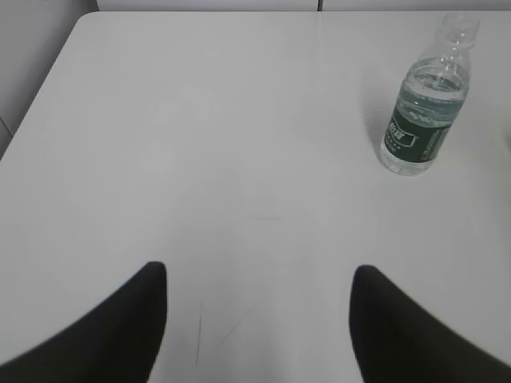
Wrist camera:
Measured along the approach axis, the fingertips are short of the bottle by 27.6 cm.
Relative to where the jaws point in the wrist view, the bottle is 0.4 cm up.
Laterally, the bottle lies away from the gripper tips by 15.5 cm to the right.
